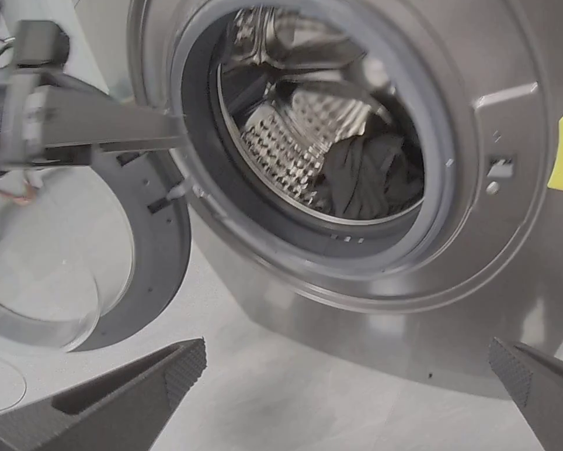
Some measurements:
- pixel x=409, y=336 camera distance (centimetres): 39
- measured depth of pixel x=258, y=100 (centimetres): 60
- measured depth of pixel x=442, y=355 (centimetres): 38
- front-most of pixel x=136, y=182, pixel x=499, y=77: pixel x=499, y=77
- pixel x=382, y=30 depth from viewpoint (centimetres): 16
